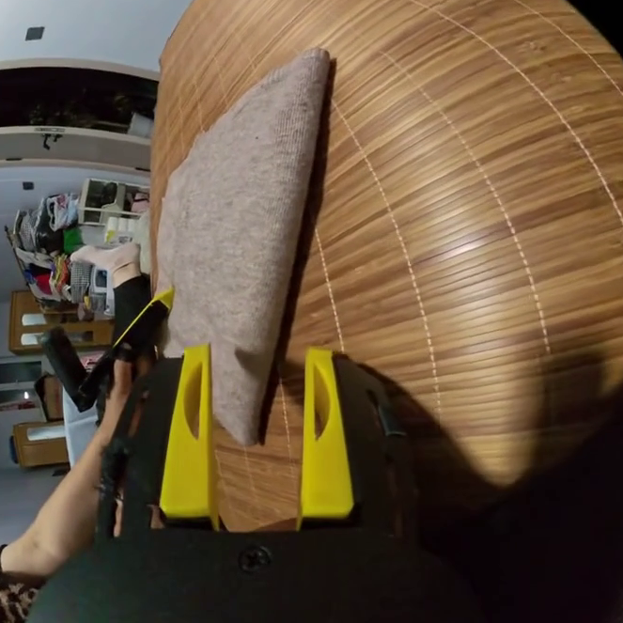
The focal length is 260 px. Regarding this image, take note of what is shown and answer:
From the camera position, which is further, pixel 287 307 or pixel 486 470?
pixel 287 307

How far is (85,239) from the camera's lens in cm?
207.9

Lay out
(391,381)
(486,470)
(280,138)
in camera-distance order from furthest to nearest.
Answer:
1. (280,138)
2. (391,381)
3. (486,470)

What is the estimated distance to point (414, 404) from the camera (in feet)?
0.500

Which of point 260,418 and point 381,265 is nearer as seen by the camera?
point 381,265

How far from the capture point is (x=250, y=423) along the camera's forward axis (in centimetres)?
23.4

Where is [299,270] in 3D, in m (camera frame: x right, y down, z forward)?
(-0.010, -0.035, 0.225)

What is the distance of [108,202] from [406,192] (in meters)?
3.049

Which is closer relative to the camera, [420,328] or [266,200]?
[420,328]

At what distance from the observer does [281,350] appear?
236mm

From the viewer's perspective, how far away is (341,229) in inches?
7.79

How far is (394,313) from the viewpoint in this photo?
0.550 ft

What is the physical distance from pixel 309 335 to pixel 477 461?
151 mm

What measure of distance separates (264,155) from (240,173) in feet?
0.135

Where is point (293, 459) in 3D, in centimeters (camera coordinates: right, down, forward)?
(-1.3, 13.5, 21.6)

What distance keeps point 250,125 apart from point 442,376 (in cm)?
28.5

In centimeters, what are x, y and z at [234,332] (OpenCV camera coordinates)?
(-7.1, 1.8, 23.5)

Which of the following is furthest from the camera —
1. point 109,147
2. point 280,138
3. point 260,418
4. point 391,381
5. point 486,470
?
point 109,147

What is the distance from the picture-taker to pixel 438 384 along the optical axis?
14.5 centimetres

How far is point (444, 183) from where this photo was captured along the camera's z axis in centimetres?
14.6

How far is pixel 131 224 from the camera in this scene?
2.255 m

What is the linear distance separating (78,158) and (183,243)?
2.685 meters

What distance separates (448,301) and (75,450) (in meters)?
1.441
